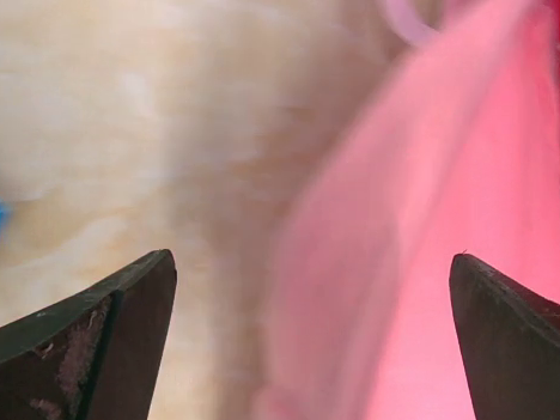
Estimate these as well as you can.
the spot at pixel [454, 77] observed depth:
8 inches
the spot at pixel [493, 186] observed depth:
10 inches
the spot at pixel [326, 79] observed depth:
12 inches
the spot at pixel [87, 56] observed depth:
10 inches
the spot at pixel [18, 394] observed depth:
3 inches
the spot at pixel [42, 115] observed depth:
10 inches
